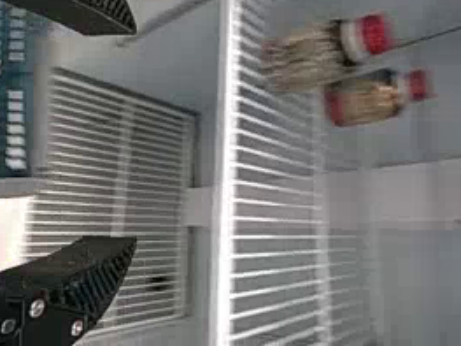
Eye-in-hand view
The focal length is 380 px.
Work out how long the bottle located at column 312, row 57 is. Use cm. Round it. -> approx. 13 cm
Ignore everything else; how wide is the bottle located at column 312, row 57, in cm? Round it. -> approx. 6 cm
